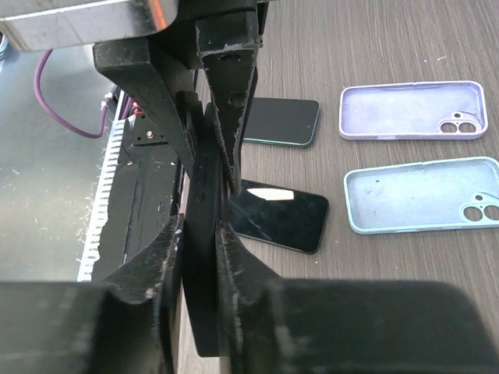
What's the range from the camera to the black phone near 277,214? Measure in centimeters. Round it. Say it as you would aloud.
Forty centimetres
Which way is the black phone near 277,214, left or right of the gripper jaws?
Right
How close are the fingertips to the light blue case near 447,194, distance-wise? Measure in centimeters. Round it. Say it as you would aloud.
Thirty-three centimetres
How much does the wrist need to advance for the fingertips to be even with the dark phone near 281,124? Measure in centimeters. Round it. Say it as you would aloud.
Twenty-seven centimetres
